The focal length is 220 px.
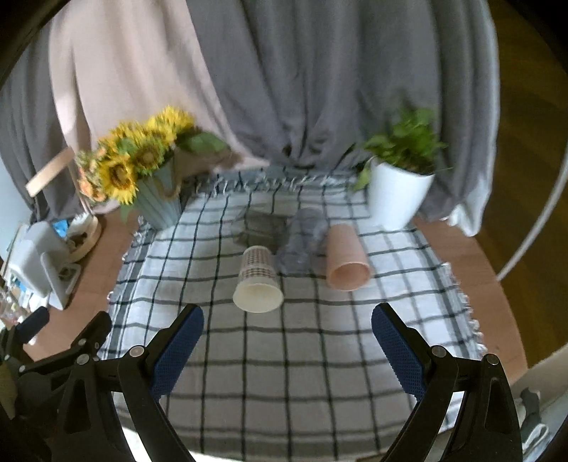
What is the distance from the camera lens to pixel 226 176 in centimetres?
62.5

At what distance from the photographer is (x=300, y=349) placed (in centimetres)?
29.9

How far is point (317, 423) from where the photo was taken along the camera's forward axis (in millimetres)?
215

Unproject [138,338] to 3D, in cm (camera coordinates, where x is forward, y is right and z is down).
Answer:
(30.8, -26.8, 17.5)

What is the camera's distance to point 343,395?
0.797ft

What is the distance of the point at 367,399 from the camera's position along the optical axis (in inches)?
9.22

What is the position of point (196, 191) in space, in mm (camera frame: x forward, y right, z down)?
(609, -266, -156)

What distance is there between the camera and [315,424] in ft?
0.70

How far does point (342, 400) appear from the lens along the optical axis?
0.778ft

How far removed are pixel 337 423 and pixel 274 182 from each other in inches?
23.49

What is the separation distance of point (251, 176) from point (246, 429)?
0.61 meters

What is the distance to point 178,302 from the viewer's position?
36.2cm
